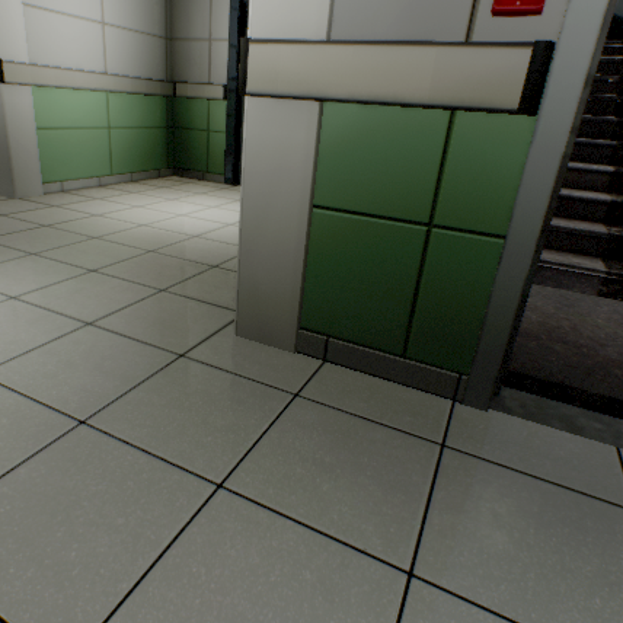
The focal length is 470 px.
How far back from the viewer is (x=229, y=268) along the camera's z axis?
112 inches

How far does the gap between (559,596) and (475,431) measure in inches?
22.0

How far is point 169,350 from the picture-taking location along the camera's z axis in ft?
6.06

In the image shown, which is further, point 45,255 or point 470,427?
point 45,255

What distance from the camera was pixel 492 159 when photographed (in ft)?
4.79

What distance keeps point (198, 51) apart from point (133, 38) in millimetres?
781

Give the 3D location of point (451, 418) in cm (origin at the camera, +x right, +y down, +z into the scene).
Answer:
(47, 36, 165)

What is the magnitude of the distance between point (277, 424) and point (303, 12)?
1332mm

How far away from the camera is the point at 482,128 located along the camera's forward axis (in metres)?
1.44

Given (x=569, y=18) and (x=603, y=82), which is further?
(x=603, y=82)

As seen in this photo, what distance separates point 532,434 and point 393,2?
4.71 feet

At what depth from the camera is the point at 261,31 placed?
1.55 m

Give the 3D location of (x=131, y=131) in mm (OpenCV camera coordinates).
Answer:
(-2094, -2082, 5146)

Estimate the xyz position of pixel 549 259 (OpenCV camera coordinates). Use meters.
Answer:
(1.47, -0.33, 3.06)

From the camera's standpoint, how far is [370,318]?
1.79 m

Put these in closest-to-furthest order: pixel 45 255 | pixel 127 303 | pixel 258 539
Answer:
1. pixel 258 539
2. pixel 127 303
3. pixel 45 255

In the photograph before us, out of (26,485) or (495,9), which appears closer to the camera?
(26,485)

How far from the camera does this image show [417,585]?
1057mm

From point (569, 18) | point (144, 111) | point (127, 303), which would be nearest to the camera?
point (569, 18)

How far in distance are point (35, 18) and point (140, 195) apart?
1.73m

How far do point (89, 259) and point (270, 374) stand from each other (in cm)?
163

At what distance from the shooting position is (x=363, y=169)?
63.4 inches

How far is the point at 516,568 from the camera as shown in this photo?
3.73ft
